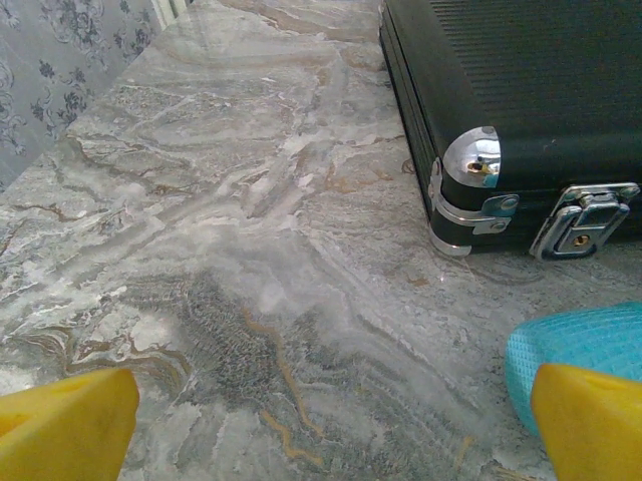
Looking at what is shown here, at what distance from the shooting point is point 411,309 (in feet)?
0.554

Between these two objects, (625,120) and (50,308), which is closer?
(625,120)

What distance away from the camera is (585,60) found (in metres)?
0.161

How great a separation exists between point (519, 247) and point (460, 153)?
0.184 feet

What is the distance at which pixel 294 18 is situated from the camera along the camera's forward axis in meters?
0.351

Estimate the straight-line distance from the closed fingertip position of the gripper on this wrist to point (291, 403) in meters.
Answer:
0.063

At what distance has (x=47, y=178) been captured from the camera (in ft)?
0.782

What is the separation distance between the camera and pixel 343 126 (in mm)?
249

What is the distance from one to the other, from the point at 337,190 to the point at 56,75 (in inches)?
10.18

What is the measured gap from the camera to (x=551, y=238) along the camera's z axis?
0.154 meters

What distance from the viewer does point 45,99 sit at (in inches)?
11.79

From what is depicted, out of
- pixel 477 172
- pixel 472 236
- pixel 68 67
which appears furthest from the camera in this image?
pixel 68 67

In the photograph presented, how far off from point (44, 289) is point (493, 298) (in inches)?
8.23

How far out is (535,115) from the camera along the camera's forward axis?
14.1cm

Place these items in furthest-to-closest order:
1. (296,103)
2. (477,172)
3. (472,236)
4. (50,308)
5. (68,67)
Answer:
(68,67) > (296,103) > (50,308) > (472,236) > (477,172)

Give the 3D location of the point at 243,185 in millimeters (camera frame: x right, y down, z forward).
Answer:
(-47, -31, 222)

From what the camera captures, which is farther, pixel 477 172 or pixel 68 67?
pixel 68 67

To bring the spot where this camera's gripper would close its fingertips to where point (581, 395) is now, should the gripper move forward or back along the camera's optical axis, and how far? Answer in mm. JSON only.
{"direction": "back", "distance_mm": 17}

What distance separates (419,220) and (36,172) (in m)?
0.234

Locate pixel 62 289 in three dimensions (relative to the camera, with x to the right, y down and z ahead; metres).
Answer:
(-0.127, 0.023, 0.187)

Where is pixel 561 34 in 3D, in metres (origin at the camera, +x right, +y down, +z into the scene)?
(0.105, -0.093, 0.174)

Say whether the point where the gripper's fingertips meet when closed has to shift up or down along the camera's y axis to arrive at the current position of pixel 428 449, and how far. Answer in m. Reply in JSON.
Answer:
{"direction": "down", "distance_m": 0.037}

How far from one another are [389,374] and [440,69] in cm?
12.8

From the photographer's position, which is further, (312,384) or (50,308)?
(50,308)

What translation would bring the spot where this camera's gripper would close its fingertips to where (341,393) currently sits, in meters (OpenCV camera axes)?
(0.005, 0.023, 0.056)

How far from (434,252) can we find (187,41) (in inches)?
11.47

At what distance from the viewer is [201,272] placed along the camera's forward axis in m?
0.188
